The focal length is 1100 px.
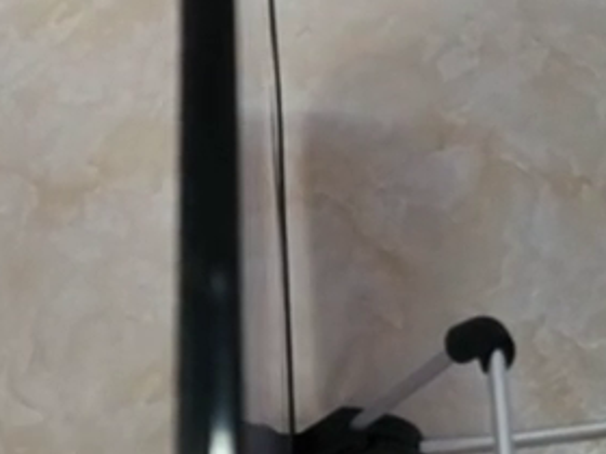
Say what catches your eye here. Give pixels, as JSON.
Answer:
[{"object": "wire stand", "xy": [505, 442]}]

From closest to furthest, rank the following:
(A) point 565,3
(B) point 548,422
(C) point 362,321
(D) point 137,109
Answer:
(B) point 548,422 → (C) point 362,321 → (A) point 565,3 → (D) point 137,109

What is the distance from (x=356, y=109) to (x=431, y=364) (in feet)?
0.38

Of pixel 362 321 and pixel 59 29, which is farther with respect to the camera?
pixel 59 29

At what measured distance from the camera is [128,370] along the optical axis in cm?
43.9

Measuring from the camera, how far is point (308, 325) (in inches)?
16.78

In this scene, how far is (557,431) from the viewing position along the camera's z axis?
0.39 m

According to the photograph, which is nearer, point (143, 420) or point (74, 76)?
point (143, 420)

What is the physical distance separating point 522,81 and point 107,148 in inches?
7.20

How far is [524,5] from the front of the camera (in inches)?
17.98

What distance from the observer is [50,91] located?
20.04 inches

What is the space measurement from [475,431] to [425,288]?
2.30 inches

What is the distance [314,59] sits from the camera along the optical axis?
0.47 m

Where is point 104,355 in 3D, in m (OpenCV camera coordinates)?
(-0.081, 0.053, 0.445)

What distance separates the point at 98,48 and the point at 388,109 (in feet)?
0.48

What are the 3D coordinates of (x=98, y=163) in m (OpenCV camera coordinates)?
(-0.091, -0.028, 0.485)

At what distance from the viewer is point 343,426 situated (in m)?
0.40

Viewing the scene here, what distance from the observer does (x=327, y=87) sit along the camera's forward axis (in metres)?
0.47
